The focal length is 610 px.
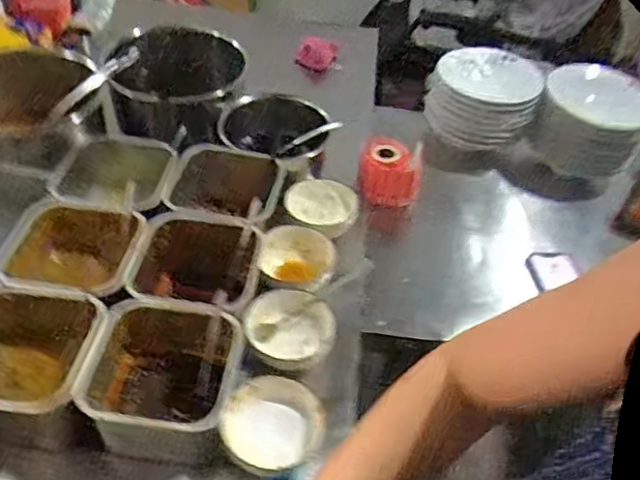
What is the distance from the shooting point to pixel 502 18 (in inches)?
84.85

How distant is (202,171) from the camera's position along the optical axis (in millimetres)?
1010

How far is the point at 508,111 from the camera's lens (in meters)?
1.128

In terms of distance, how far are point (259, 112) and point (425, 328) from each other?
47.4 centimetres

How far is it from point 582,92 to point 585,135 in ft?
0.256

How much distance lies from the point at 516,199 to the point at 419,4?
1572mm

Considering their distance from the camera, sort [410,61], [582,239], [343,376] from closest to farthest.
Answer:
1. [343,376]
2. [582,239]
3. [410,61]

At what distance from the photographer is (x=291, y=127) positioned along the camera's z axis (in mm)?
1073

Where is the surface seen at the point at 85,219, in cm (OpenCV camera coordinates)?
(-32.5, -2.8, 84.3)

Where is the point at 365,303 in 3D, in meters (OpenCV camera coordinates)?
(0.065, 0.092, 0.883)

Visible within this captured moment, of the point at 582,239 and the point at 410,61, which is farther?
the point at 410,61

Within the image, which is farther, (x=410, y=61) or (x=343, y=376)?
(x=410, y=61)

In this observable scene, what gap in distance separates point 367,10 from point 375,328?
192.1cm

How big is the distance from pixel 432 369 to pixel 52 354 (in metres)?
0.506

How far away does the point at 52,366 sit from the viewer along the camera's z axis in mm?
749

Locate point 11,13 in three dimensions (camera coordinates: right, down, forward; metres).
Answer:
(-0.639, -0.469, 1.262)

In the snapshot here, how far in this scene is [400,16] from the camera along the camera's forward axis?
2438mm

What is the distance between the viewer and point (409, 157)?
1051 mm

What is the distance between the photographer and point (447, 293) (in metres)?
0.907

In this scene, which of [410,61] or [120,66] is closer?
[120,66]

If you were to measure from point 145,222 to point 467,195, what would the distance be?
23.16 inches

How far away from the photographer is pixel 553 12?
2159 millimetres

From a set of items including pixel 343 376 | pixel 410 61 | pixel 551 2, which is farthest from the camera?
pixel 410 61
